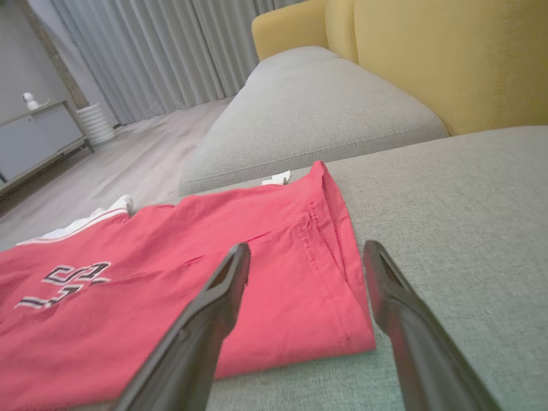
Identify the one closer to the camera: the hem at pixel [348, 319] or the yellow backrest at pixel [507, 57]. The hem.
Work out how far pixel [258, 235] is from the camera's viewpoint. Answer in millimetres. Roughly 239 mm.
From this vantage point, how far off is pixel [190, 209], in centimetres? Roughly 29.6 cm.
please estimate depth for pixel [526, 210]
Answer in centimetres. Roughly 19.1 cm.
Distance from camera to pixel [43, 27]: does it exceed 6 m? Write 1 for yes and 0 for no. 0
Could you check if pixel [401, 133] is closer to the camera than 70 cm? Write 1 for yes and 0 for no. 1
